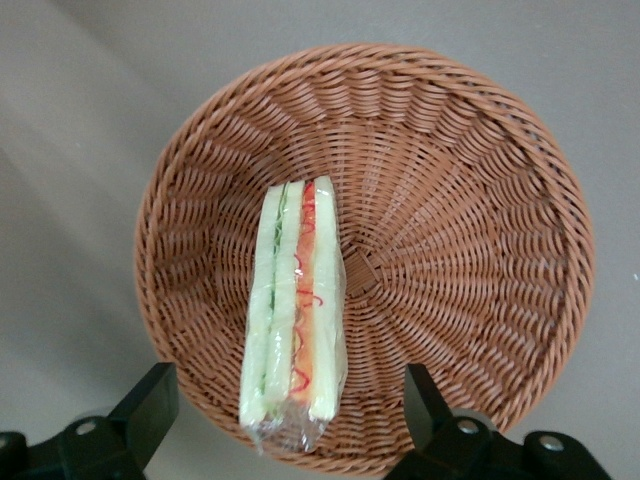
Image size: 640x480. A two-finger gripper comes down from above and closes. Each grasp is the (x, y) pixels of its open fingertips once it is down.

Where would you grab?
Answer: [[238, 373], [351, 349]]

